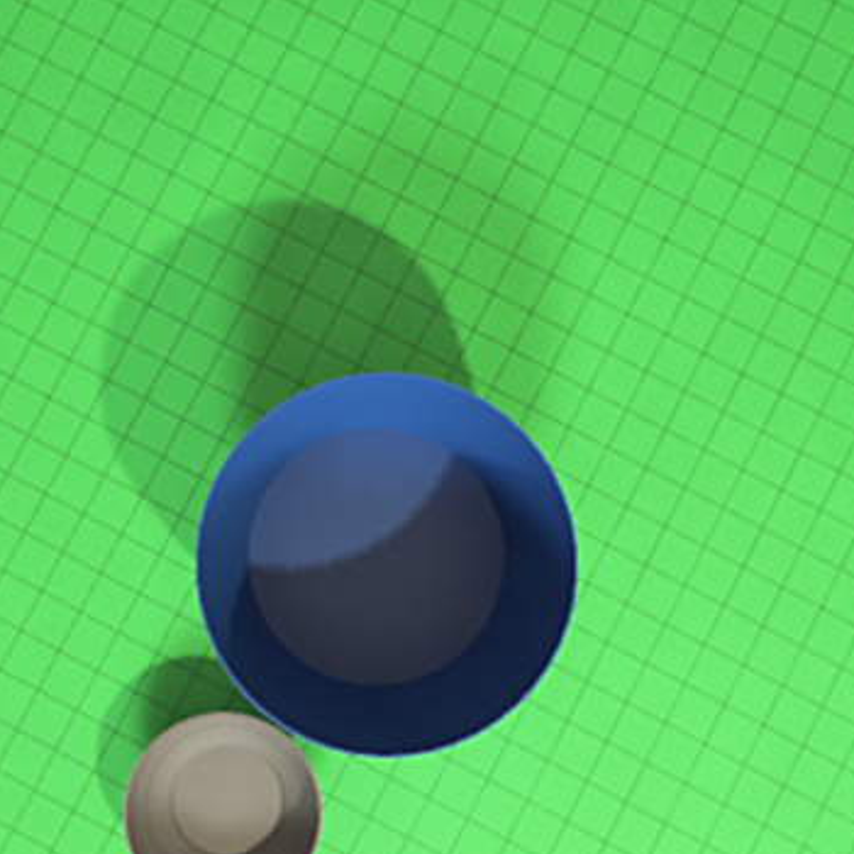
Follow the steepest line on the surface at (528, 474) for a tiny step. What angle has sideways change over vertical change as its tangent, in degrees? 7
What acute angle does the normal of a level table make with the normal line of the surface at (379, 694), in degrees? 74
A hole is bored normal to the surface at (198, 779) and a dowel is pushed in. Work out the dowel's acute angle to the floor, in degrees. 90
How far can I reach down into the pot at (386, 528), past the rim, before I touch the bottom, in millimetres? 91
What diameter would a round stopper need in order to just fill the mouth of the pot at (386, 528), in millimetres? 152
